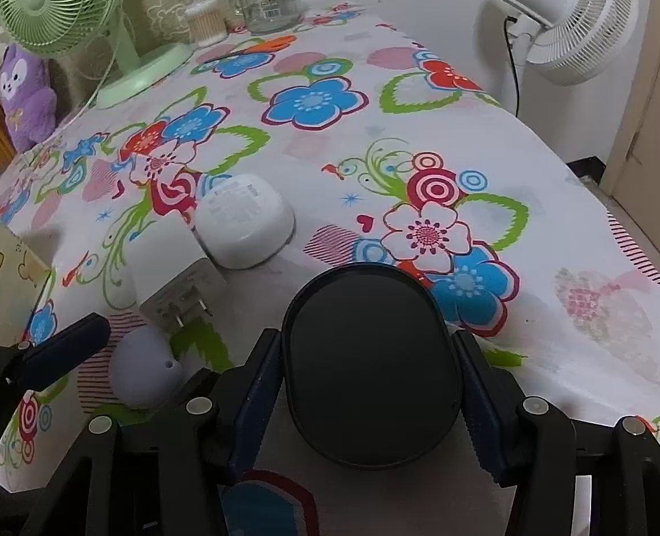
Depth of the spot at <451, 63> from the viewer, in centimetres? Approx. 63.1 cm.
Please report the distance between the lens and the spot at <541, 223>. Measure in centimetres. Approx. 14.5 cm.
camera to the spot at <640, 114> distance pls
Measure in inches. Approx. 26.7 in.
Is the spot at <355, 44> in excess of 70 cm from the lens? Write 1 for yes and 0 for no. 0
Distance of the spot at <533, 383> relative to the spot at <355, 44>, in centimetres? Approx. 35.1 cm.
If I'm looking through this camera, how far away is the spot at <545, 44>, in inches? Approx. 17.0 in.
